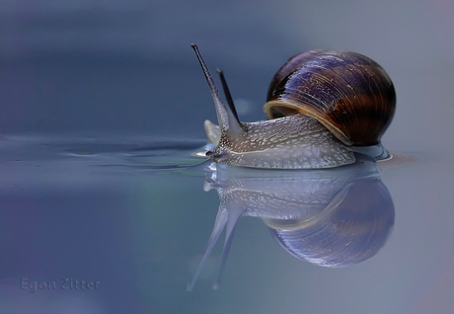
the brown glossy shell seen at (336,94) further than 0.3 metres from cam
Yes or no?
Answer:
no
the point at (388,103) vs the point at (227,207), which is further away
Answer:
point at (388,103)
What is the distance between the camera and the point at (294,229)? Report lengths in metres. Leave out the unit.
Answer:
0.154
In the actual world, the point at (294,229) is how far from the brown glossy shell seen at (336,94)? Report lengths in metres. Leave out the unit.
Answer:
0.053
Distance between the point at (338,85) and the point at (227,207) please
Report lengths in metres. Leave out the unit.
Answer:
0.049
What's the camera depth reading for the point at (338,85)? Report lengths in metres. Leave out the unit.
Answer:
0.198
